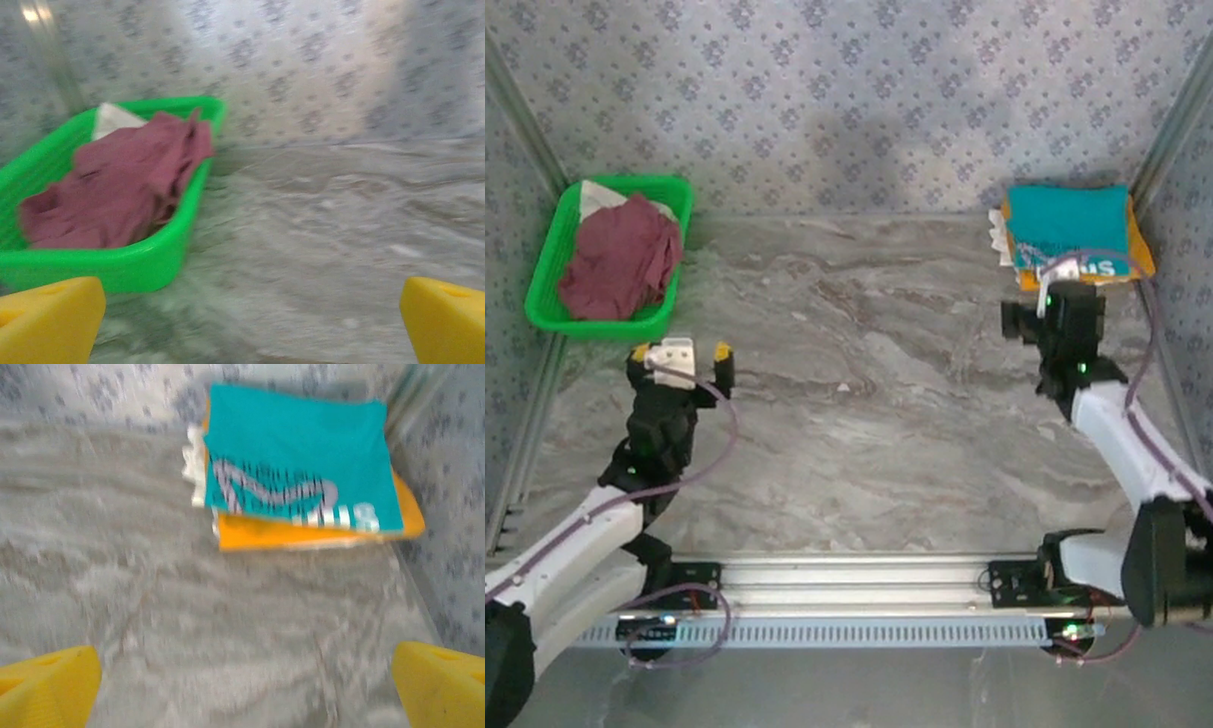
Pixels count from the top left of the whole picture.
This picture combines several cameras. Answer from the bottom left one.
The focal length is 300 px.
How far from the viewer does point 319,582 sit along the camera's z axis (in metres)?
0.336

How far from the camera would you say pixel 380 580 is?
1.158 ft

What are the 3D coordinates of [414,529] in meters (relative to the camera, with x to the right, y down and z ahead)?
(0.213, -0.021, 0.366)

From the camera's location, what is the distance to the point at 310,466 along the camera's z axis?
337 mm

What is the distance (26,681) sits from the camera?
6.9cm

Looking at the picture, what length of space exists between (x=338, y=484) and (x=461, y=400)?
0.201 m

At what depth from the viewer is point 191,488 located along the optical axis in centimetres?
38.1

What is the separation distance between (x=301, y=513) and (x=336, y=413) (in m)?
0.170

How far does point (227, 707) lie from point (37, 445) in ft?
1.257

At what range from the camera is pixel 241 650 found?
27.5 cm

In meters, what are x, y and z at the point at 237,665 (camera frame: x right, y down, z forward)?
(-0.005, 0.108, 0.267)

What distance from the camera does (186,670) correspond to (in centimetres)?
25.6

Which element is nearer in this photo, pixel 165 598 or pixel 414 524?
pixel 165 598

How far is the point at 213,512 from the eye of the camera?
34.0cm

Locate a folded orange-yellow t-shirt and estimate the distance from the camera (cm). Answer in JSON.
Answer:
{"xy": [317, 536], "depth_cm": 33.5}

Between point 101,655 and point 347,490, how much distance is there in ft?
0.964

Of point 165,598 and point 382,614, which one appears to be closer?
point 165,598

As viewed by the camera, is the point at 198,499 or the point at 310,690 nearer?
the point at 310,690
